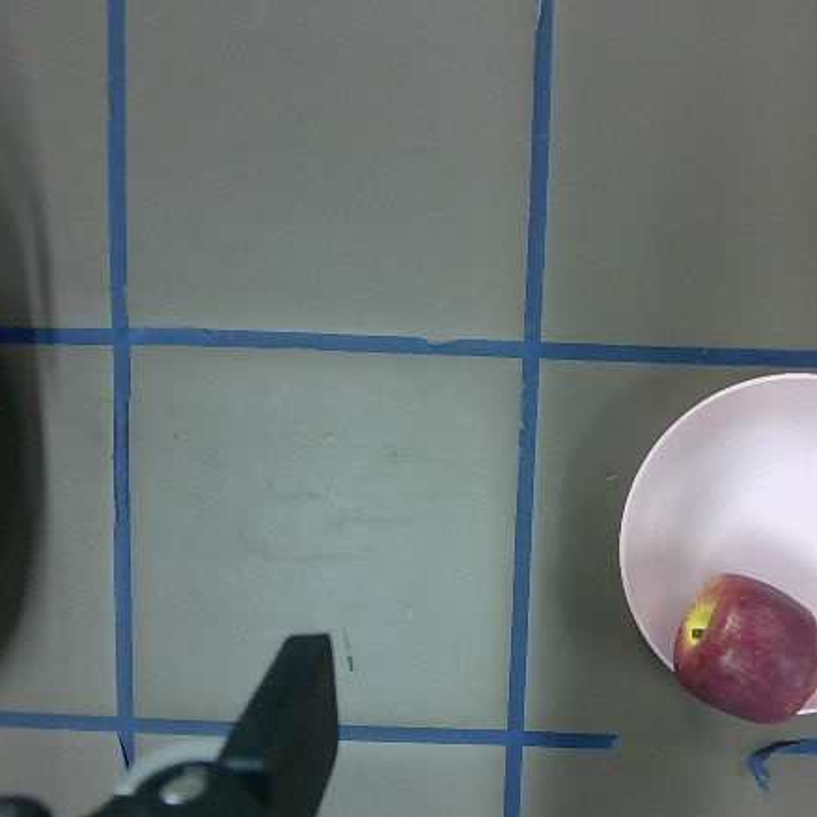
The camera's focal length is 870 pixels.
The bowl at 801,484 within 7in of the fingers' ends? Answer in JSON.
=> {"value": false}
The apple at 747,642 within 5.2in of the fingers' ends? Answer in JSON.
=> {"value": false}
